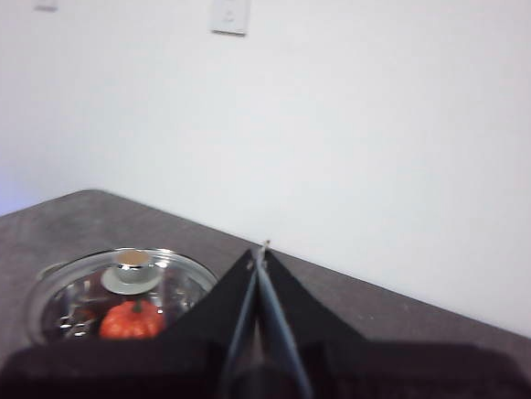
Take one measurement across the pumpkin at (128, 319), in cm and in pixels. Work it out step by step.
Physical span ~ 7.7 cm
Endpoints: (103, 319), (164, 319)
Span in the image = 164 - 103 = 61 px
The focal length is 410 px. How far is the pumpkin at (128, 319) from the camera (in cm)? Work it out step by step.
Depth = focal length * physical span / span in the image = 410 * 7.7 / 61 = 51.8 cm
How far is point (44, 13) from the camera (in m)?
1.093
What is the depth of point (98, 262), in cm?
60.5
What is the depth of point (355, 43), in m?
0.770
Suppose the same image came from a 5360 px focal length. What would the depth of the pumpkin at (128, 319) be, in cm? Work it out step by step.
Depth = focal length * physical span / span in the image = 5360 * 7.7 / 61 = 676.6 cm
